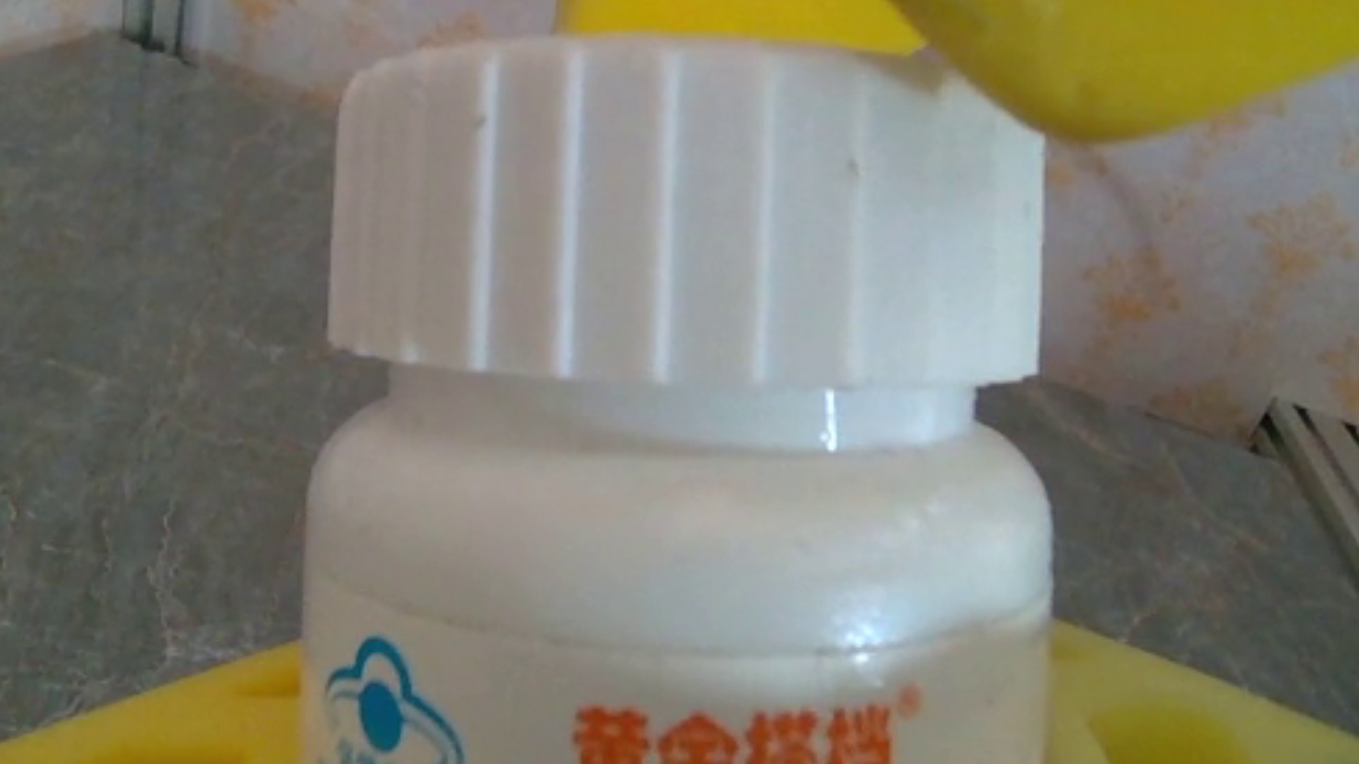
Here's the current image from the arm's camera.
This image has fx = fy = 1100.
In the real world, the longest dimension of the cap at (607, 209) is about 3.7 centimetres.
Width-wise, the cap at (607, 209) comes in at 1.5 centimetres.
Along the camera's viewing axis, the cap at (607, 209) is 4.7 centimetres out.
